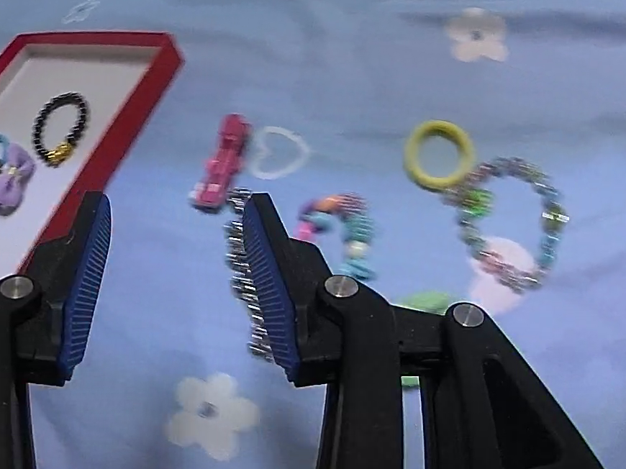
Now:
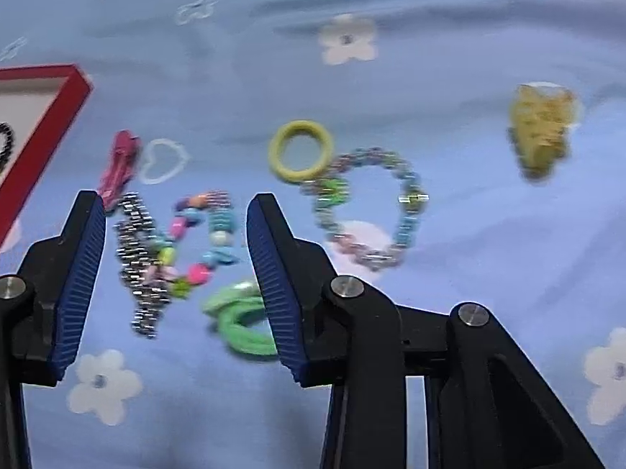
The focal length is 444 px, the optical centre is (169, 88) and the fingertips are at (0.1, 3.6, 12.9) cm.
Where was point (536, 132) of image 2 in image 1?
out of view
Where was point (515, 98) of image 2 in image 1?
out of view
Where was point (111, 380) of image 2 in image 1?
[221, 409]
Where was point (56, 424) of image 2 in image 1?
[148, 455]
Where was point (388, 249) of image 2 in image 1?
[533, 270]
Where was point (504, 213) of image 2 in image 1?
out of view
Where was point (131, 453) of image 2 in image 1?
out of view
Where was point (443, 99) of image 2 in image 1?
[576, 112]
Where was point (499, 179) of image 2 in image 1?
out of view
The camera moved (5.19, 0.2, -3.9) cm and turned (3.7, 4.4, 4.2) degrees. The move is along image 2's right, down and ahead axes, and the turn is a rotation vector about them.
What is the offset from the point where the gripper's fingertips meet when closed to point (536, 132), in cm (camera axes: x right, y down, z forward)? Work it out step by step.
In image 1: out of view, so can't triangulate
Estimated depth ≈ 15.6 cm
Right of the camera ≈ 17.4 cm
Down from the camera ≈ 2.1 cm
From the fingertips = (right, down, depth) - fingertips = (17.4, 2.1, 15.6) - (0.1, 3.6, 12.9) = (17.3, -1.5, 2.7) cm
Between the fingers? no
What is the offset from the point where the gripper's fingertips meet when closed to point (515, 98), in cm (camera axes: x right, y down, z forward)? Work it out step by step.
In image 1: out of view, so can't triangulate
Estimated depth ≈ 19.1 cm
Right of the camera ≈ 19.2 cm
Down from the camera ≈ 0.5 cm
From the fingertips = (right, down, depth) - fingertips = (19.2, 0.5, 19.1) - (0.1, 3.6, 12.9) = (19.1, -3.1, 6.2) cm
Between the fingers? no
